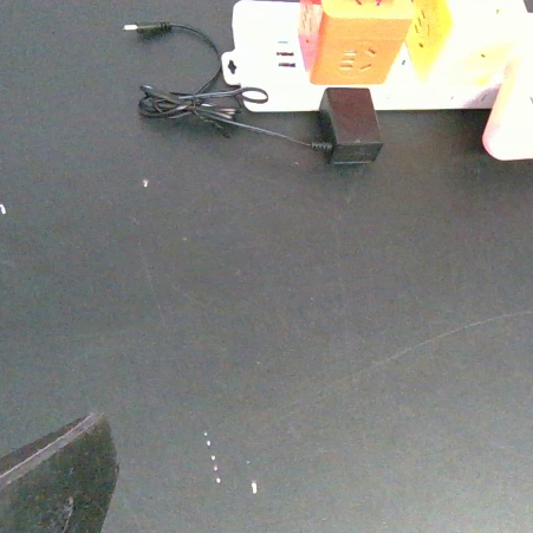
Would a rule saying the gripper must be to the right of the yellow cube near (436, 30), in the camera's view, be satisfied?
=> no
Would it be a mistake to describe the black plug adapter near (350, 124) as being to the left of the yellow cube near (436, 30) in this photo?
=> no
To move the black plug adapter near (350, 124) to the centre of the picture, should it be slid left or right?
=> left
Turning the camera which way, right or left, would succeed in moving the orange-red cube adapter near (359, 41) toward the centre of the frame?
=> right
